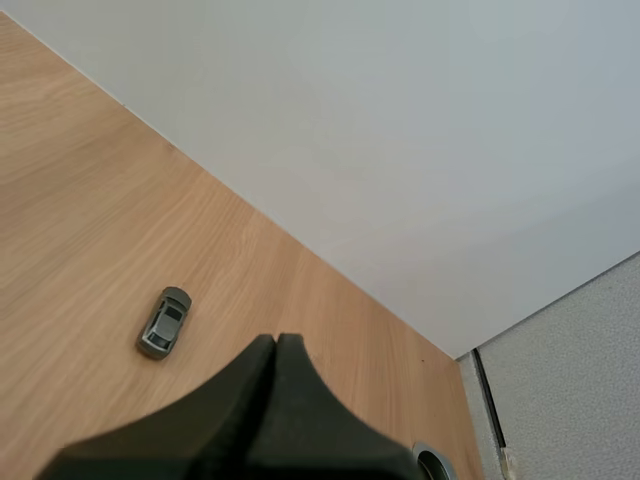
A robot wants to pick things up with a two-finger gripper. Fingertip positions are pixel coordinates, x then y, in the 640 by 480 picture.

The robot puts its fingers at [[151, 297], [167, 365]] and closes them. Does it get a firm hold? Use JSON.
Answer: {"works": false, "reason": "slips"}

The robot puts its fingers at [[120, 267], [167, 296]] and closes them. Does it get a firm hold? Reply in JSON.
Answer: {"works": false, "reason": "finger_hits_object"}

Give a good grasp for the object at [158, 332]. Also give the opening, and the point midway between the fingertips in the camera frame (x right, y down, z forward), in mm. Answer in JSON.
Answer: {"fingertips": [[137, 308], [189, 335]], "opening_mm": 47, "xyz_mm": [-130, 65, 317]}

